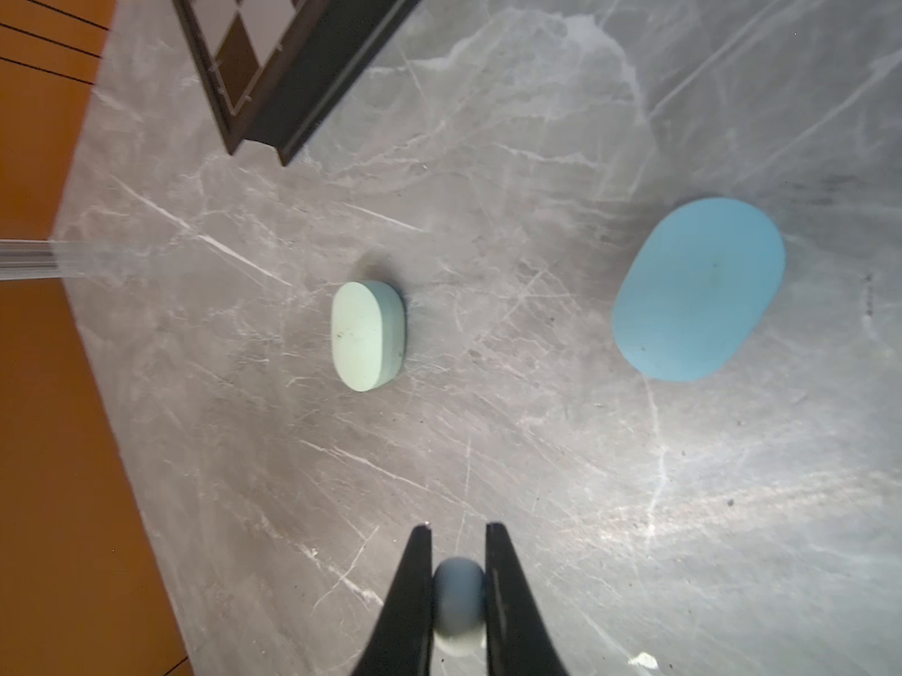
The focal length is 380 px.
**Can you estimate how far the pale earbud at (459,603) is from the tabletop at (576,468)? Tell me briefly.**
Best guess: 12.3 cm.

**Exceeds 9.1 cm in width: the mint case at (367,334)?**
no

**Calculate the distance from the mint case at (367,334) to the blue case at (698,289). Tell me briefly.**
15.4 cm

